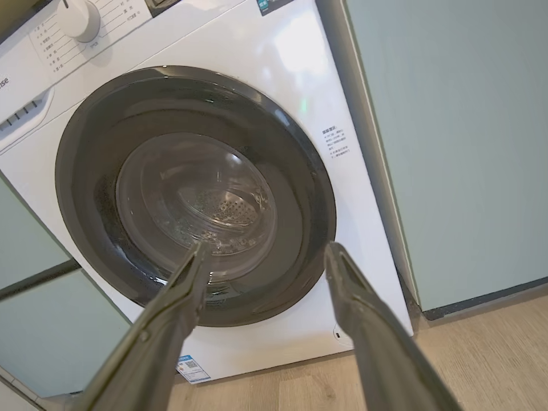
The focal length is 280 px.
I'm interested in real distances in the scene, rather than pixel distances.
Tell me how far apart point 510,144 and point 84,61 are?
2.222 feet

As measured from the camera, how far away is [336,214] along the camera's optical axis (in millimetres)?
452

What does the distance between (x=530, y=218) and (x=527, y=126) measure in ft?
0.59

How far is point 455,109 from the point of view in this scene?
1.416ft

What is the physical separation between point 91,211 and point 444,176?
0.62 m

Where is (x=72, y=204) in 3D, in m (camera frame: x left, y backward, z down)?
(0.356, -0.476, -0.002)

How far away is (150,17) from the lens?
37.1 cm

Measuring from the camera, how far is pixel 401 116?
0.43 metres

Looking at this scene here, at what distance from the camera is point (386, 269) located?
21.54 inches

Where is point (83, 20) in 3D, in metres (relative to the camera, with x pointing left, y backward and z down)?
(0.262, -0.362, -0.254)

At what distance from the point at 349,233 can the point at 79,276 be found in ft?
1.92

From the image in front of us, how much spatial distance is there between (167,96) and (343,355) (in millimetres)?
677

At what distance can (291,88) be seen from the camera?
15.91 inches

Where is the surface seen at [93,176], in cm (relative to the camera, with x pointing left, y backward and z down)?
(31.0, -46.4, -5.0)

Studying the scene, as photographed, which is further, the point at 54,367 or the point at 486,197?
the point at 54,367

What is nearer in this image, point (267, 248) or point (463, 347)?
point (267, 248)

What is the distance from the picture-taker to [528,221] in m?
0.52

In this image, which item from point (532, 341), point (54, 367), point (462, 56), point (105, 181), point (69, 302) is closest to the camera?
point (462, 56)

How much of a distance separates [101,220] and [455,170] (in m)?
0.63

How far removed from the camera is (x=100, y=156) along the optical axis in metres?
0.45

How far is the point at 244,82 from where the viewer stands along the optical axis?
0.40 meters

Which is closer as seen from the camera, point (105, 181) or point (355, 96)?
point (355, 96)

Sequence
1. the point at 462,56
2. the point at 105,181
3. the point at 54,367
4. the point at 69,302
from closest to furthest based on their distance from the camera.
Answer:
the point at 462,56 → the point at 105,181 → the point at 69,302 → the point at 54,367
